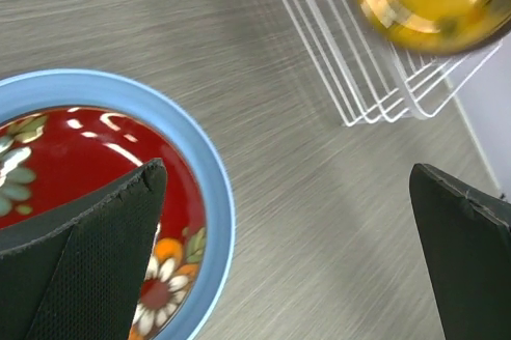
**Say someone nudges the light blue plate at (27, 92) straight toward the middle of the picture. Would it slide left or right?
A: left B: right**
B

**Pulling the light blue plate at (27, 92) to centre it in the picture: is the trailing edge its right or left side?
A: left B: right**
A

